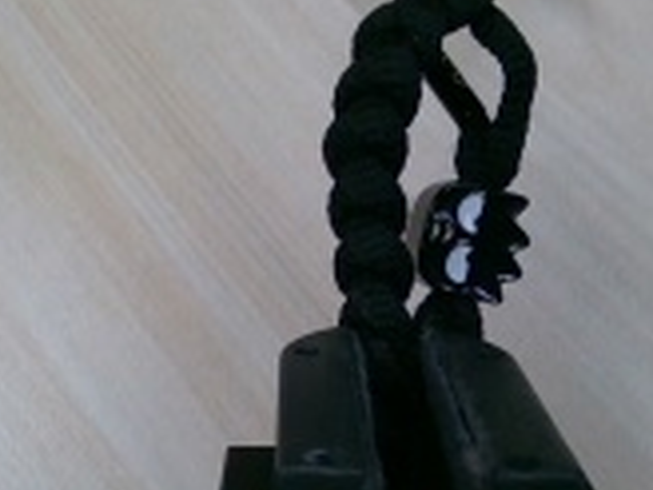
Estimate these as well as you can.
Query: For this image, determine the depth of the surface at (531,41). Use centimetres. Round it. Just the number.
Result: 19
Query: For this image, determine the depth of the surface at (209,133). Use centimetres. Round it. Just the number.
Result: 19
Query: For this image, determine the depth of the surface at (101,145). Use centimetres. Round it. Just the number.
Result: 19
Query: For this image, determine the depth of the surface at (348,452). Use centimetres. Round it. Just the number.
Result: 7
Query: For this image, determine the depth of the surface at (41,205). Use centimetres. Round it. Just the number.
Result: 19
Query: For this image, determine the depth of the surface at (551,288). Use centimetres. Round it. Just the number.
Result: 18
